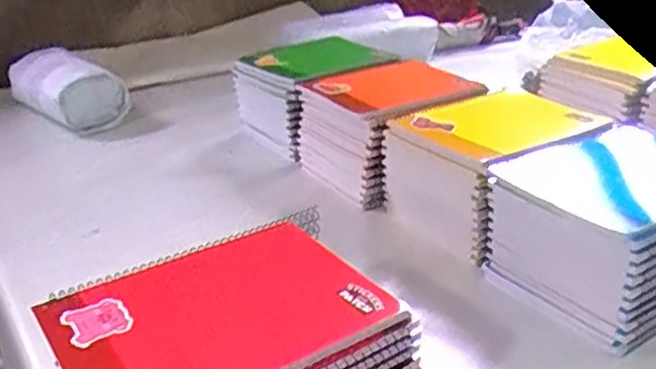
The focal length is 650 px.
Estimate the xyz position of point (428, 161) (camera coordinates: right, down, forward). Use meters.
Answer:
(0.108, -0.024, 0.706)

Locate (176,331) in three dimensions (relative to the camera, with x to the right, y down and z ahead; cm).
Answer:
(-12.3, 12.0, 53.2)

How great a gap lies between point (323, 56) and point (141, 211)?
0.387 metres

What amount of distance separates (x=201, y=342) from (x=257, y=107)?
19.00 inches

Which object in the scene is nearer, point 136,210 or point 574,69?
point 574,69

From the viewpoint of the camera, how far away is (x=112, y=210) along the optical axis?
1.055 m

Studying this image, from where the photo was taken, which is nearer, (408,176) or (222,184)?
(408,176)

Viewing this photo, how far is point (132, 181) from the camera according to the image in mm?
972

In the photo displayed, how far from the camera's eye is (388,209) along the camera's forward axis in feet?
2.501

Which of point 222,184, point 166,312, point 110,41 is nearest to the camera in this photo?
point 166,312

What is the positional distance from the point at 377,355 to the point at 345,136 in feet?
1.433

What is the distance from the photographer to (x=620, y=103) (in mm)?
869

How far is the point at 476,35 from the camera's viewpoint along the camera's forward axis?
1.398 m

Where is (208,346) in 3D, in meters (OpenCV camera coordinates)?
(-0.103, 0.140, 0.562)

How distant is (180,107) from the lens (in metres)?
1.088

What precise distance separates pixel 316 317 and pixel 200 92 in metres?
0.641

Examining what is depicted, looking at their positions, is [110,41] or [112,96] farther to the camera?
[110,41]

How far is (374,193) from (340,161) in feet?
0.310

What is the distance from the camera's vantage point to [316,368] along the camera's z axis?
378 millimetres

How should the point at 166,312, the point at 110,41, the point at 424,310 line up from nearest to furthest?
1. the point at 166,312
2. the point at 424,310
3. the point at 110,41

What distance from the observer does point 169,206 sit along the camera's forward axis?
1008mm

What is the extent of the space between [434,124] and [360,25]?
25.40 inches

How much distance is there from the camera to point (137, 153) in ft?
3.122
